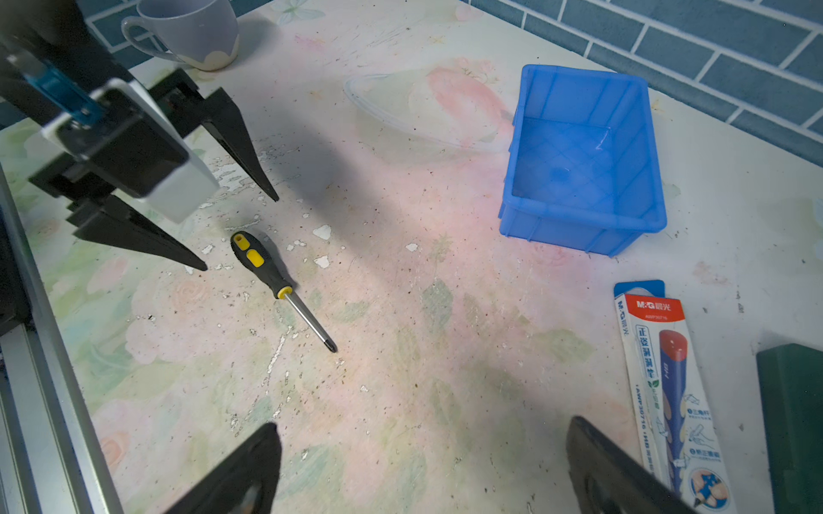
remaining stroke from the gripper tips to the screwdriver at column 247, row 247: 204 mm.
the screwdriver at column 247, row 247 horizontal side vs hand: Left.
